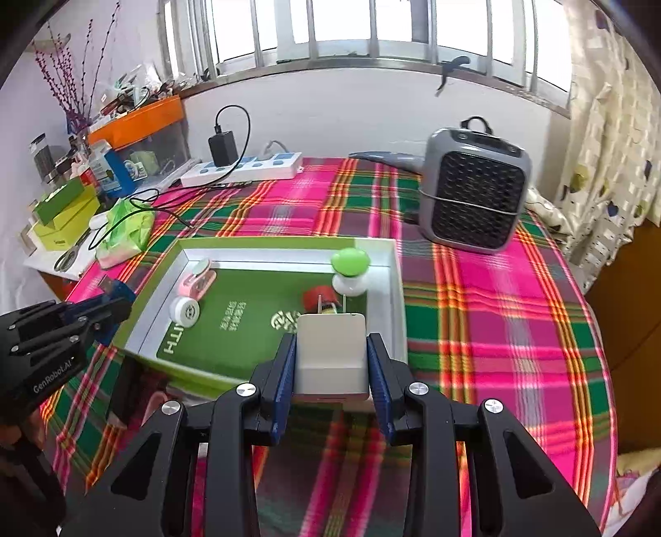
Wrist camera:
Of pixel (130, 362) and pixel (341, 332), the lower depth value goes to pixel (341, 332).
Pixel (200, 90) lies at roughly 19.0 inches from the camera.
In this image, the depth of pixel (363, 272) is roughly 8.2 inches.
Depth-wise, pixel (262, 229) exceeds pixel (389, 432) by 9.7 inches.
